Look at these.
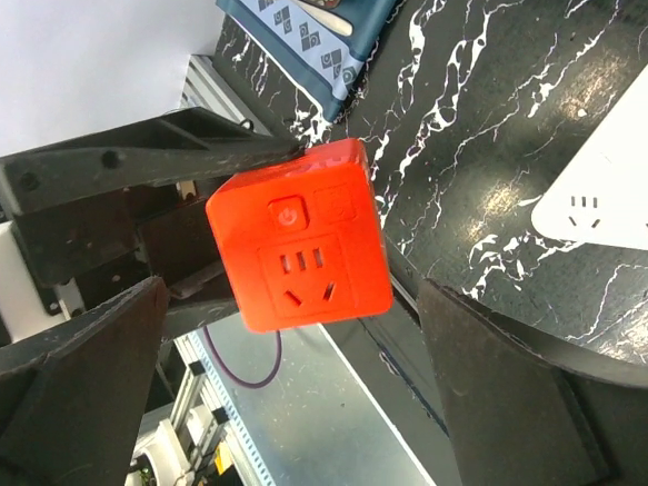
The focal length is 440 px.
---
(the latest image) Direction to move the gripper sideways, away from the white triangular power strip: left.
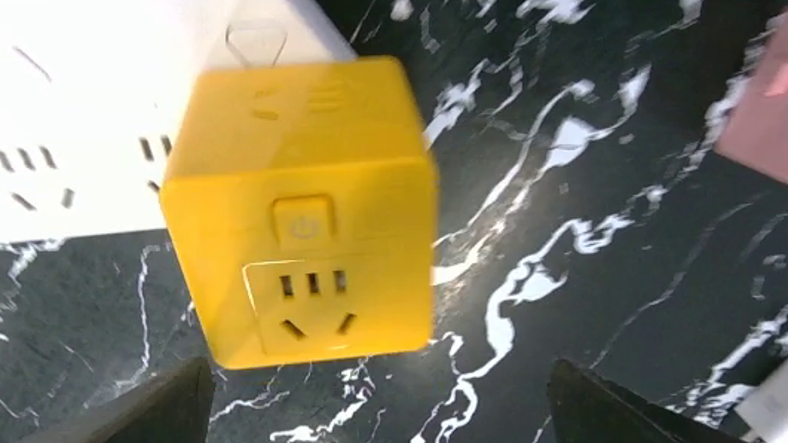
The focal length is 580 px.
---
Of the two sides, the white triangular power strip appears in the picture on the left.
